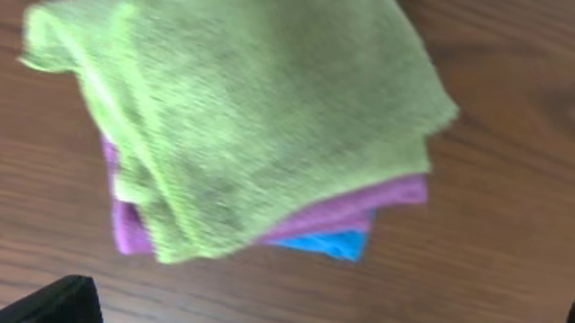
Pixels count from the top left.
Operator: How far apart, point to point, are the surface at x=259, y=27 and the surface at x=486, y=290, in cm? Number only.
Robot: 24.8
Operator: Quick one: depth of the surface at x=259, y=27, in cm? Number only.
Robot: 22.8
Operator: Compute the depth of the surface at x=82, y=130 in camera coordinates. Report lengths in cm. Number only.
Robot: 35.0
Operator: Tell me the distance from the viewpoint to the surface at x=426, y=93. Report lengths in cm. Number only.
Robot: 23.5
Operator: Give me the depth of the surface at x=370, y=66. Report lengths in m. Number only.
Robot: 0.234
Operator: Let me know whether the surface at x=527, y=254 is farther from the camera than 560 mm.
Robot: no
